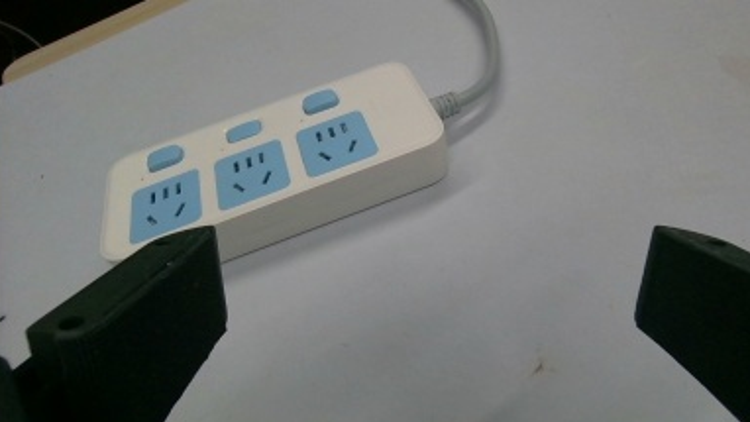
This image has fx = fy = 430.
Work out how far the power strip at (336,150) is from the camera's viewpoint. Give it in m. 0.198
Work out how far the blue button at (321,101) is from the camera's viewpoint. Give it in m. 0.216
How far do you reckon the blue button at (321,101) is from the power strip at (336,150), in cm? 3.6
